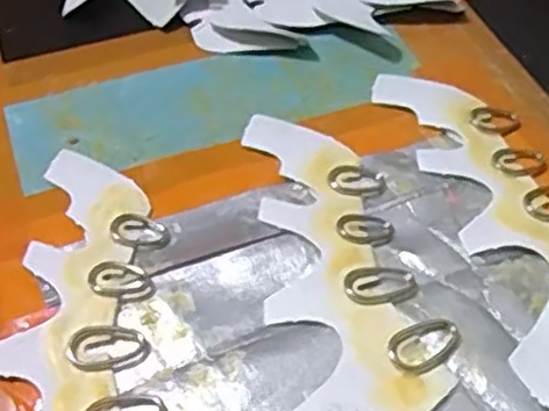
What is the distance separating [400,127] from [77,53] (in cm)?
20.5

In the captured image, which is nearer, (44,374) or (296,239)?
(44,374)

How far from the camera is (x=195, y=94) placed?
448mm

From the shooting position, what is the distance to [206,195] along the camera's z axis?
15.60 inches

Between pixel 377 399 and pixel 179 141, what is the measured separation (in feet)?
0.601

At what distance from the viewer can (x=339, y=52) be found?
1.567 feet

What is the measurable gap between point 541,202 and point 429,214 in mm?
55

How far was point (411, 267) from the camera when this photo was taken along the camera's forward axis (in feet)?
1.197

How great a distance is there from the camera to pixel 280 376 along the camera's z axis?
0.325m

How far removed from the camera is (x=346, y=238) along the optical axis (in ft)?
1.216

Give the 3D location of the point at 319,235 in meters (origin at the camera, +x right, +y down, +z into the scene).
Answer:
(0.021, 0.014, 0.372)

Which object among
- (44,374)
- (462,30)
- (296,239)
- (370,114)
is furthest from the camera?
(462,30)

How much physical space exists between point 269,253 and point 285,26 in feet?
0.584

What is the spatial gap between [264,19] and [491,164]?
0.571 ft

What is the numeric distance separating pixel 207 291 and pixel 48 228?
0.297ft

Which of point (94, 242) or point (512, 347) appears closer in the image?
point (512, 347)

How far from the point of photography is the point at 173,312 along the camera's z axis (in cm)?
34.8

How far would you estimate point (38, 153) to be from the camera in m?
0.418

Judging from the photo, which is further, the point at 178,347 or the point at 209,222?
the point at 209,222

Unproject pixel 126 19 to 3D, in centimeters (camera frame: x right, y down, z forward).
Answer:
(-9.5, -12.0, 49.8)

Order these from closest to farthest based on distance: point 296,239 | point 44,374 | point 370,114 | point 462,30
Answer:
1. point 44,374
2. point 296,239
3. point 370,114
4. point 462,30

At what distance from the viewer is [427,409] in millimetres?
314

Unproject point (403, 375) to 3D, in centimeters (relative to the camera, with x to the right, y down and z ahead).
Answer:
(5.3, 7.1, 32.3)
